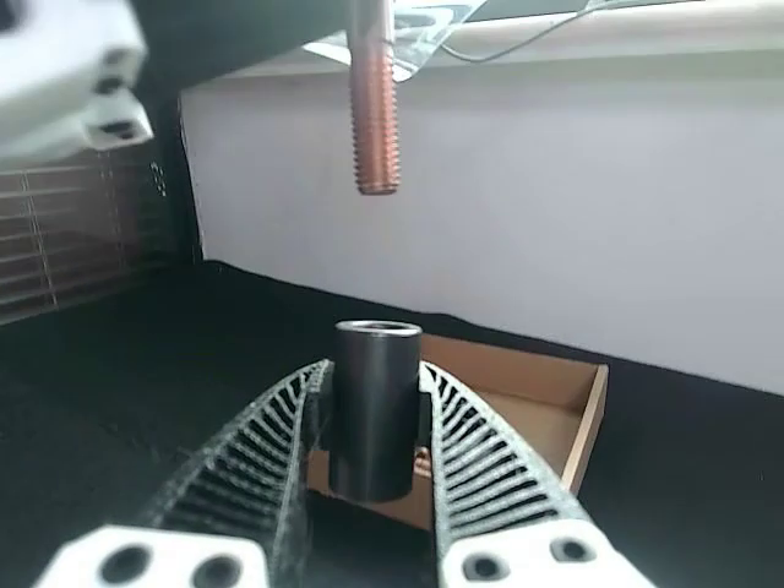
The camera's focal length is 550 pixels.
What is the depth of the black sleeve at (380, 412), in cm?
12.8
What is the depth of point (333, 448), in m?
0.130
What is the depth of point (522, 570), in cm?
7.2
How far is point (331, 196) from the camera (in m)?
0.622
